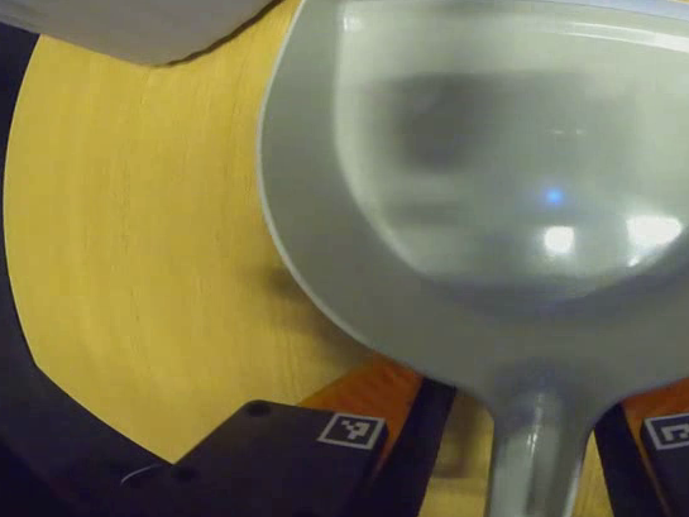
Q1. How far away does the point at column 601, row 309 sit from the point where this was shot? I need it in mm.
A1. The depth is 117 millimeters.

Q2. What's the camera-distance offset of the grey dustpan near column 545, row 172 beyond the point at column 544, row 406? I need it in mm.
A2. It's 38 millimeters deeper.

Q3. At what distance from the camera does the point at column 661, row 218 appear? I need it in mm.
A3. Close to 113 millimeters.

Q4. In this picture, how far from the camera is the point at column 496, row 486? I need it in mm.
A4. Roughly 94 millimeters from the viewpoint.

